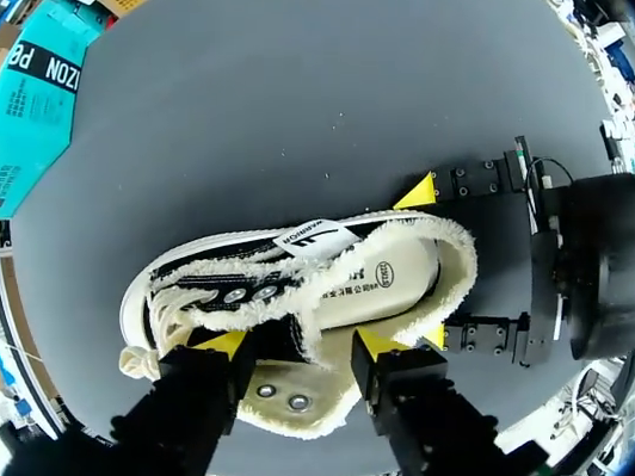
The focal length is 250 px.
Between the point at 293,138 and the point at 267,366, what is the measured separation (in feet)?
0.50

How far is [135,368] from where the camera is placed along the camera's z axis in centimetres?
10.4

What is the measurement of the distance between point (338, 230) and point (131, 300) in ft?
0.50

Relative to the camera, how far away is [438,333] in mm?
142

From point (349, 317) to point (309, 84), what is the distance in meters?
0.17

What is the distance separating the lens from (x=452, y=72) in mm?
164

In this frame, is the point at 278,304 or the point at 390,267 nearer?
the point at 278,304

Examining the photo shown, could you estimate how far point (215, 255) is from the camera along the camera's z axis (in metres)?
0.14

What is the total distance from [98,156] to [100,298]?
0.528 ft

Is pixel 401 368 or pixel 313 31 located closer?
pixel 401 368

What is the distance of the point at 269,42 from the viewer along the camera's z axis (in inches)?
6.79

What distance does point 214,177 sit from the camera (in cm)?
18.2

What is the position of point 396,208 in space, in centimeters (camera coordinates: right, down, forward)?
(5.4, -2.0, 16.5)

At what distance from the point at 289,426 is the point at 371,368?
46 millimetres

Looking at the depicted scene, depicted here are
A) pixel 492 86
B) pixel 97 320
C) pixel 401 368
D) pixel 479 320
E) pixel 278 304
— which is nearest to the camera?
pixel 401 368

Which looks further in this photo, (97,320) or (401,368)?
(97,320)

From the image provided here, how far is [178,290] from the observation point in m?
0.12

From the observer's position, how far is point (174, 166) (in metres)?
0.18

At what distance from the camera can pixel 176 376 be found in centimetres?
6.7

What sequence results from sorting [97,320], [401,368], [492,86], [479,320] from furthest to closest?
1. [97,320]
2. [492,86]
3. [479,320]
4. [401,368]

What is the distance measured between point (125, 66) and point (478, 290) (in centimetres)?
43.8

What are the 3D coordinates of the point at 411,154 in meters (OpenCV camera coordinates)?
(0.070, -0.062, 0.171)

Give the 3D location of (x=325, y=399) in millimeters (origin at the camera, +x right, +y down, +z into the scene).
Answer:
(4, 72, 97)
